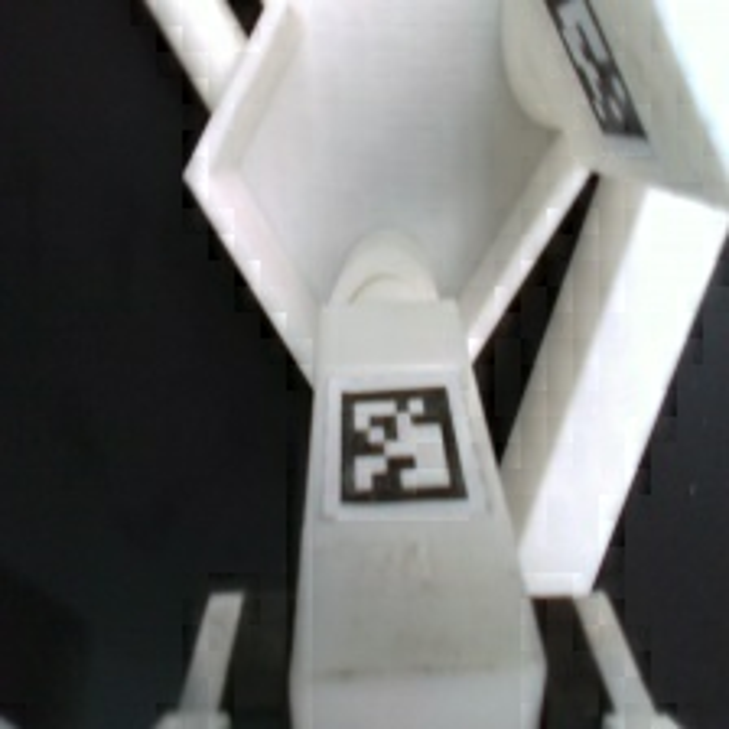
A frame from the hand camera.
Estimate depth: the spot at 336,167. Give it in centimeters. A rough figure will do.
15cm.
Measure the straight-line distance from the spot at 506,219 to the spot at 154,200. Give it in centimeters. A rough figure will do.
10cm.
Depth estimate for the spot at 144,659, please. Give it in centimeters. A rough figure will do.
18cm.
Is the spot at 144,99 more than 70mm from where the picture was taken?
Yes.
